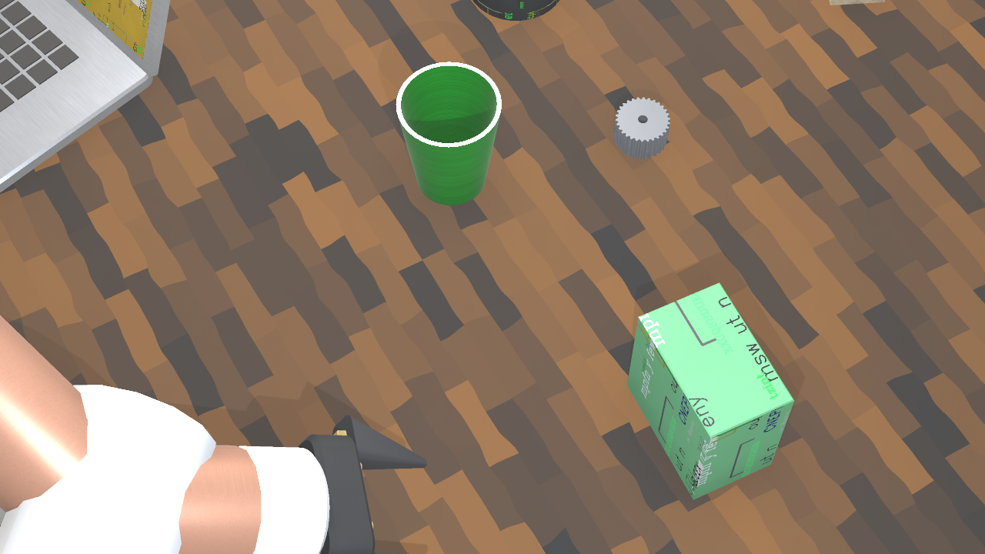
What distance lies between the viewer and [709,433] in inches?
36.72

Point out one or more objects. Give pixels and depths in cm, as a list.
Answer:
- cup [449,118]: 111.7 cm

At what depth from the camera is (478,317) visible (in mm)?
1076

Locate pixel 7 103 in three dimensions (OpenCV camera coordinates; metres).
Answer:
(-0.343, -0.123, 1.148)

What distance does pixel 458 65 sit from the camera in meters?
1.077

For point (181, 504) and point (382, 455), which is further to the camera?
point (382, 455)

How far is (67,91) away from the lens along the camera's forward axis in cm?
115.5

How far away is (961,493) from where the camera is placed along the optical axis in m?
1.014

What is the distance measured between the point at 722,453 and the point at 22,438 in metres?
0.411

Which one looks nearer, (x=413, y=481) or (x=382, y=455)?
(x=382, y=455)

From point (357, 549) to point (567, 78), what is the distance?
0.458 meters

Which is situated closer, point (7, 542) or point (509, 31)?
point (7, 542)

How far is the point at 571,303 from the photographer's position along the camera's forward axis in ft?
3.550

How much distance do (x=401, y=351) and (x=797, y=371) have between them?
0.259 meters

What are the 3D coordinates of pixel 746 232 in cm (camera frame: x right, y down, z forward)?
(17.4, -3.0, 111.1)

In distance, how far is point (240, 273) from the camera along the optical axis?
1093 mm

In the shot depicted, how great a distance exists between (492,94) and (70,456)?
41.5cm

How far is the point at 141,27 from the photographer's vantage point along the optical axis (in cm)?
114.5
